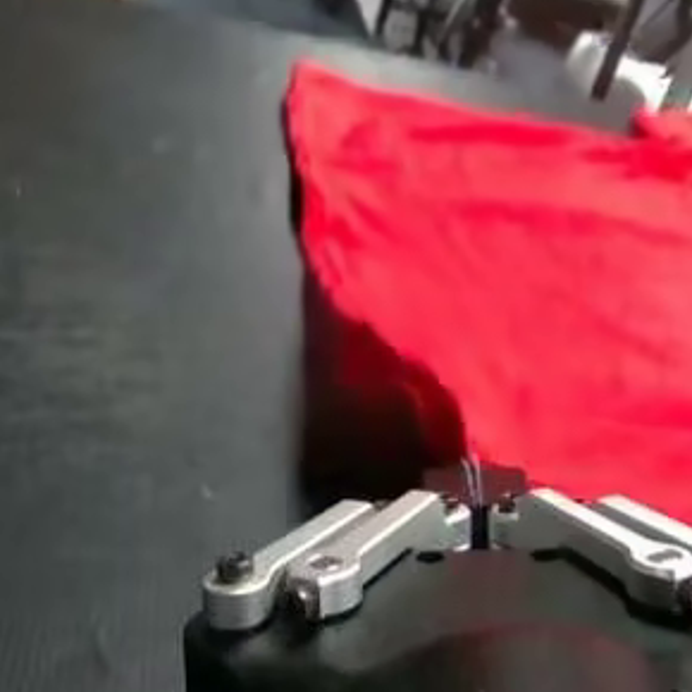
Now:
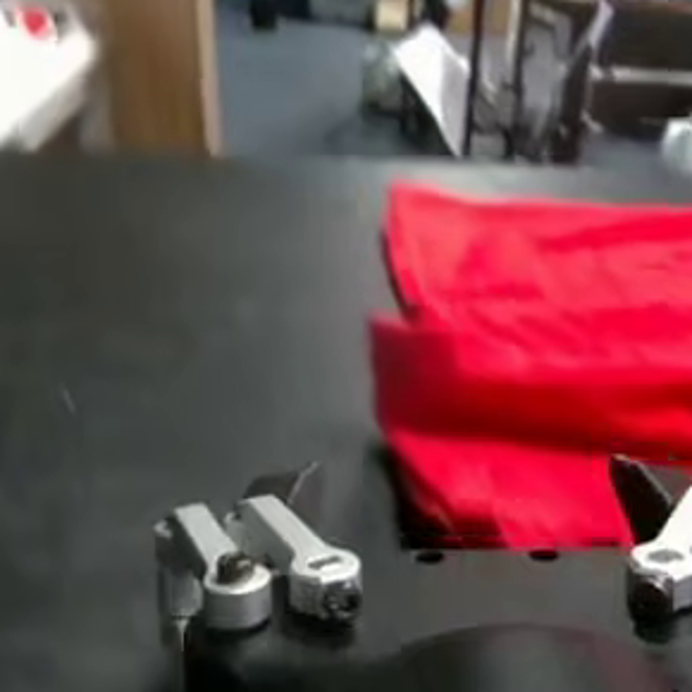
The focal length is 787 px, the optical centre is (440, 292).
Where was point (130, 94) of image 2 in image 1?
out of view
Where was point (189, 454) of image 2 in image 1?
[120, 242]
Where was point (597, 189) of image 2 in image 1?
[470, 92]
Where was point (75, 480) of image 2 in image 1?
[35, 247]
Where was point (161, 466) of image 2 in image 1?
[99, 246]
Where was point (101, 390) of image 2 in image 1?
[50, 187]
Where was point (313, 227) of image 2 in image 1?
[226, 85]
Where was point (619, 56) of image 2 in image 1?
out of view
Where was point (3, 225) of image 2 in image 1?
out of view
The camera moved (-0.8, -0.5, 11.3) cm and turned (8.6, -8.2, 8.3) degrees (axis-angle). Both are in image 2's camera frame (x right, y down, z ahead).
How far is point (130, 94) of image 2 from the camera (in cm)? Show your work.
Match in image 1: out of view, so can't triangulate
Estimated depth: about 104.5 cm
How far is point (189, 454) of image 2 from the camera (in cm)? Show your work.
Match in image 1: (120, 242)
Lens distortion: small
Without the rotation = (120, 242) rotated by (-8.6, 8.2, -8.3) degrees = (248, 397)
Shift in x = 248 - 189 = 59 px
Pixels from centre = 248 - 440 = -192 px
Depth = (focal length * move right - pixels from centre * move ahead) / shift = (787 * (-0.8) - (-192) * 11.3) / 59 = (-629.6 - (-2169.6)) / 59 = 1540 / 59 = 26.1 cm
